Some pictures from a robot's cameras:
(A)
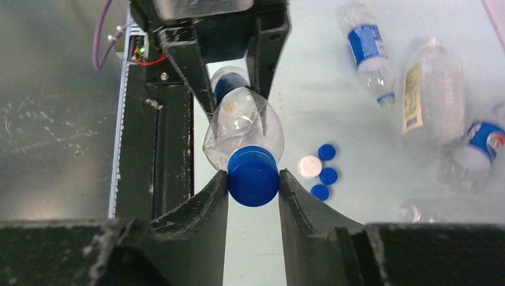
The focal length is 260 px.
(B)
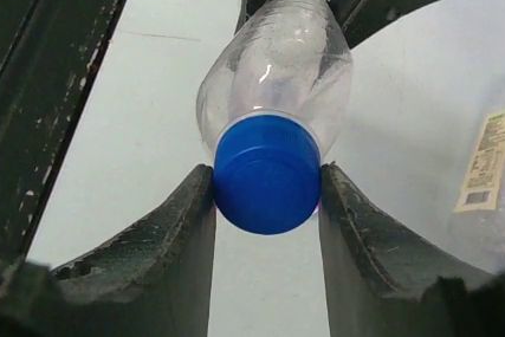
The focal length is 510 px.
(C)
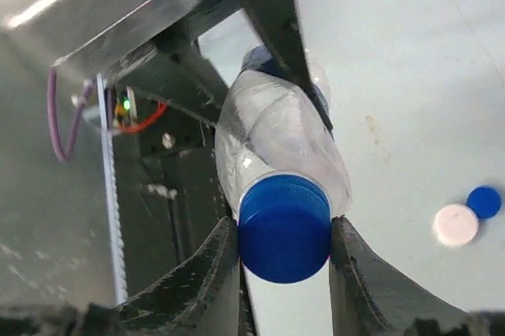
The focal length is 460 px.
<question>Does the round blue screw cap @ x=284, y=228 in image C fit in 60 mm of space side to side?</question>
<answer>yes</answer>
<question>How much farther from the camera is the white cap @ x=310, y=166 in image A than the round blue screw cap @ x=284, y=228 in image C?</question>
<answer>319 mm</answer>
